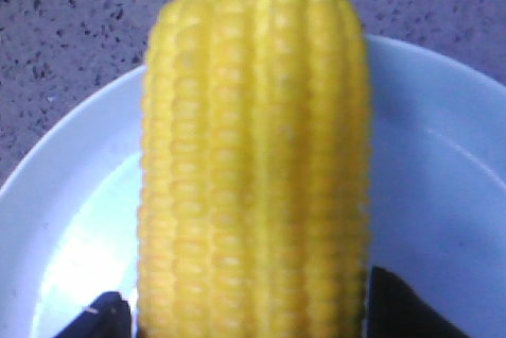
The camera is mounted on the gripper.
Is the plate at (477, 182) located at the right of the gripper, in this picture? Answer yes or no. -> Yes
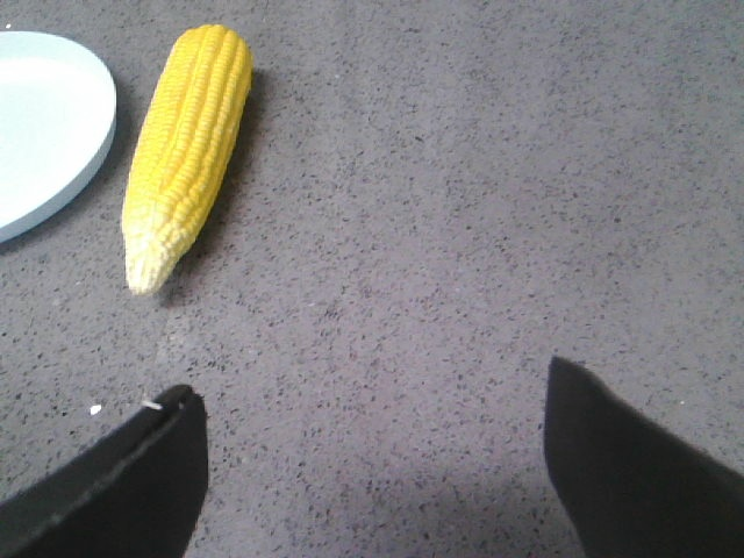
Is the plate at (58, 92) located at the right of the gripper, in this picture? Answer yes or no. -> No
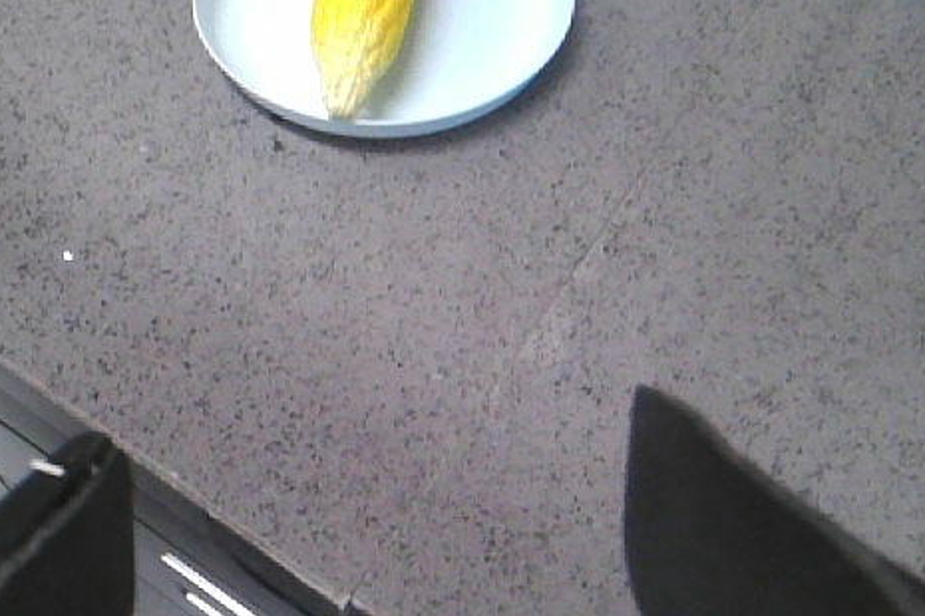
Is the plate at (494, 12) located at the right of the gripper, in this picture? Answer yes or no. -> Yes
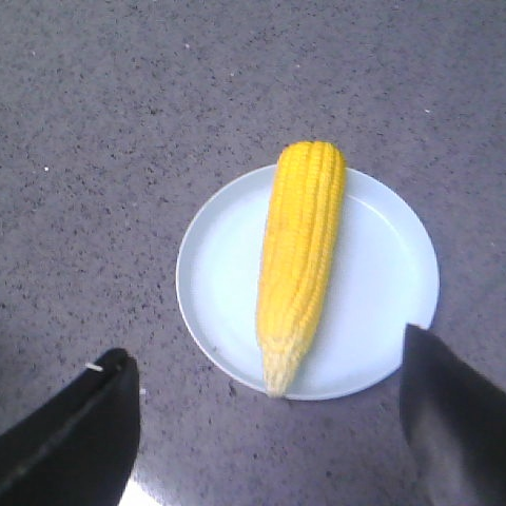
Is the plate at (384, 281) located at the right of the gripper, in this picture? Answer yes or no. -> Yes
